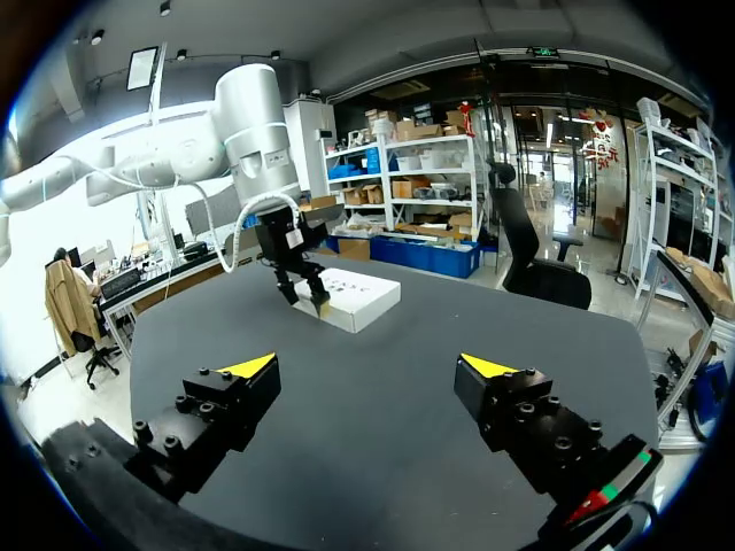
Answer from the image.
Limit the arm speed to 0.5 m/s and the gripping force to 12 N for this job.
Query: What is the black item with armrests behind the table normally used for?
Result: It is an office chair, used for sitting on.
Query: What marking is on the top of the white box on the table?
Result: It has a row of small dark marks that look like printing or writing.
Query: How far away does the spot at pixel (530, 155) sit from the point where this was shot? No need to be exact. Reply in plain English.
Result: Relative to the camera, the spot at pixel (530, 155) sits at a depth of 3.5 metres.
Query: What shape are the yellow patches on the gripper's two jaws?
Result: Roughly triangular
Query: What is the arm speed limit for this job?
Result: The arm speed limit is 0.5 m/s.
